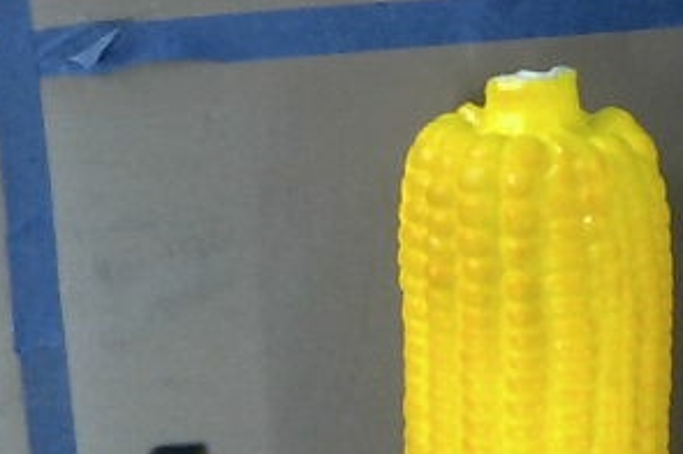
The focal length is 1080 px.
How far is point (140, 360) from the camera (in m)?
0.229
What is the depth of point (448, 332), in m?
0.191
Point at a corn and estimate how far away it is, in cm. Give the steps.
Pixel: (535, 262)
Opposite edges: (404, 348), (670, 348)
Apparent size = 670 - 404 = 266 px
Actual size ~ 4.9 cm
Distance from the camera = focal length * actual size / apparent size = 1080 * 4.9 / 266 = 19.9 cm
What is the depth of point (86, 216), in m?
0.225
